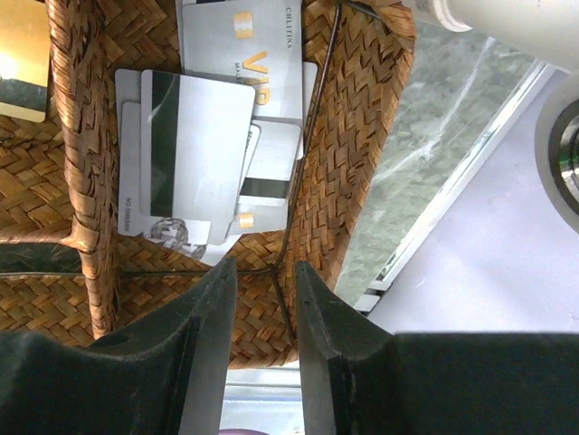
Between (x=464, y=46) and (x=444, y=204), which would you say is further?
(x=444, y=204)

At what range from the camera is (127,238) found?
24.0cm

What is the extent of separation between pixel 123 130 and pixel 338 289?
0.209 metres

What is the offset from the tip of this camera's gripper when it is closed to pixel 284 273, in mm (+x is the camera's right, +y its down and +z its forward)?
(6, 20, 118)

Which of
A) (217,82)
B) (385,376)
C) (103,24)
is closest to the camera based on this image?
(385,376)

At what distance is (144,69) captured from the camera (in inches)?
7.28

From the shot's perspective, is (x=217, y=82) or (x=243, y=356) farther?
(x=243, y=356)

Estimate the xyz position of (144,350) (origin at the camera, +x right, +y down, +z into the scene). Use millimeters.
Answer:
(-23, 21, 62)

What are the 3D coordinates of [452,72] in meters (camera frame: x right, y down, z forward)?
(0.095, -0.085, 0.231)

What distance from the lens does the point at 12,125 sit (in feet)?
0.606

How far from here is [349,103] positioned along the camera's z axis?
17.9 cm

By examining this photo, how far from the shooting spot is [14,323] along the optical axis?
21.2 cm

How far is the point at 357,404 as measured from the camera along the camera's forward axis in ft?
0.155

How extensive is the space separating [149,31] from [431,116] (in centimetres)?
16.9

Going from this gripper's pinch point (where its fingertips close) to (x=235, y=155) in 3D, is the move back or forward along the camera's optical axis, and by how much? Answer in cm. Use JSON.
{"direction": "forward", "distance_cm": 6.8}

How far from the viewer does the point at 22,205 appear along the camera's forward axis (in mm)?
151

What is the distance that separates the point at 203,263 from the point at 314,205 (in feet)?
0.311

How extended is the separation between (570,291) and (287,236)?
18.6 cm

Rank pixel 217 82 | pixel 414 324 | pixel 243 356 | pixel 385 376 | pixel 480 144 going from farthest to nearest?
1. pixel 414 324
2. pixel 480 144
3. pixel 243 356
4. pixel 217 82
5. pixel 385 376

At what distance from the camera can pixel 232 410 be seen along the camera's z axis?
0.388 metres

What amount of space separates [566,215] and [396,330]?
0.317 meters

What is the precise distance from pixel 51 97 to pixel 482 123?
0.832 ft

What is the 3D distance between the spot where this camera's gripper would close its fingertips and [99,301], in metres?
0.076

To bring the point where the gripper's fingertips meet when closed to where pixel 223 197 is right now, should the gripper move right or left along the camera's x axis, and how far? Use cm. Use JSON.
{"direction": "left", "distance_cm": 3.0}

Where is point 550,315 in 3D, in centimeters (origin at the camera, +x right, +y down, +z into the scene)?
(17.3, 6.5, 26.3)

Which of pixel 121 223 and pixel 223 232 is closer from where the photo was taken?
pixel 121 223

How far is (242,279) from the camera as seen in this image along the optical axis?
0.903 ft
